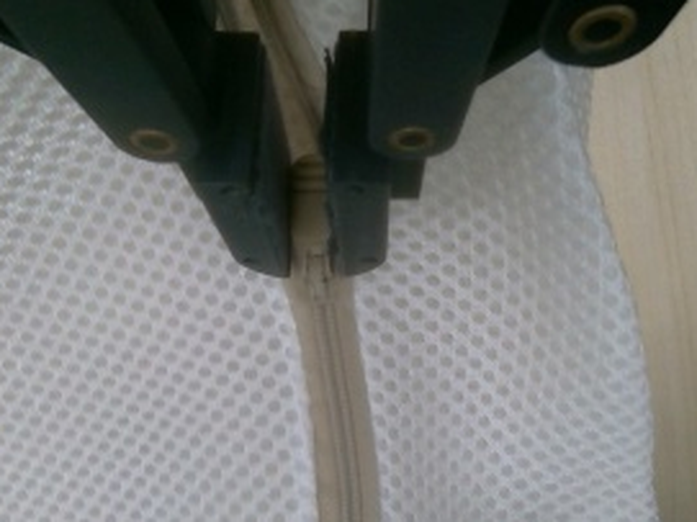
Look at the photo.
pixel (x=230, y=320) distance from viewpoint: 11 centimeters.
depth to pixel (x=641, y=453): 12 centimeters.
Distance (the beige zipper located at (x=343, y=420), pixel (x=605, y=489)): 6 centimeters.
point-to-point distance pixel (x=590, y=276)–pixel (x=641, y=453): 5 centimeters.
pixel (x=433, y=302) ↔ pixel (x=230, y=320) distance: 4 centimeters.
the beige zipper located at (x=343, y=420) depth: 11 centimeters.
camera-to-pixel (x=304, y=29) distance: 9 centimeters.
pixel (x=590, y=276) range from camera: 10 centimeters.
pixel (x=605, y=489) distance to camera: 12 centimeters.
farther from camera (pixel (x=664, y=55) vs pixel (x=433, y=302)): Pixel (x=664, y=55).
